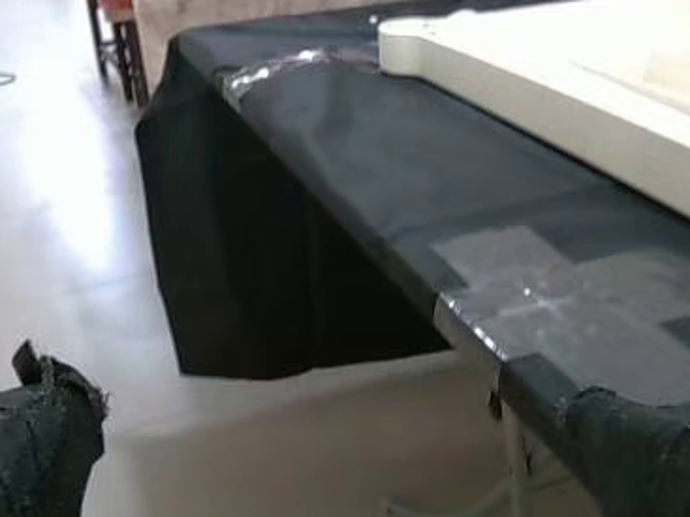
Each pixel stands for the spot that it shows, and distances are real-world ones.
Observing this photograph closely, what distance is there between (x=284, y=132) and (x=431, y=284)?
0.752 ft

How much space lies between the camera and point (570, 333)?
1.043 ft

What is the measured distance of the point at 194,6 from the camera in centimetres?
109.9

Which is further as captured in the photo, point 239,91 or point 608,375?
point 239,91

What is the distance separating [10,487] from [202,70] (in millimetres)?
700

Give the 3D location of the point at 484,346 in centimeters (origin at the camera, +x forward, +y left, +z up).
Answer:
(32.0, -5.7, -3.7)

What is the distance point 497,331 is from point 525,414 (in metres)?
0.04

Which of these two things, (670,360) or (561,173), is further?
(561,173)

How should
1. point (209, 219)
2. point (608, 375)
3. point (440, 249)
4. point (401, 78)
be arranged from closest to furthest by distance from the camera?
point (608, 375), point (440, 249), point (401, 78), point (209, 219)

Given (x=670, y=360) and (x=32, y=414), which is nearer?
(x=32, y=414)

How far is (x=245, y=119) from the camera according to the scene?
0.62 m

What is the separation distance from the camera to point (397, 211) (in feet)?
1.39

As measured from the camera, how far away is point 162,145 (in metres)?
0.89

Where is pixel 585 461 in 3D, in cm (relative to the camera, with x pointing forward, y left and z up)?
(10.5, -3.2, -2.8)

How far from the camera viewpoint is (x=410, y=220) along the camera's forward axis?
0.41 metres

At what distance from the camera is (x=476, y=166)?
0.47m

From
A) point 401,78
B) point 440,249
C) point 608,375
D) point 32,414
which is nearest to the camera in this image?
point 32,414

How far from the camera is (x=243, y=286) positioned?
971mm

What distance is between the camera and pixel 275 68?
66.4 cm

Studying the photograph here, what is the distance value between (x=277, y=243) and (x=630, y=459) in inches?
33.52

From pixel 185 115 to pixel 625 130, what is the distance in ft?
1.78

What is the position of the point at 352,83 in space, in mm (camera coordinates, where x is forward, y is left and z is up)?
(627, -5, 139)

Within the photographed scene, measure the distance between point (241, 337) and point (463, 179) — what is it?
61.6cm
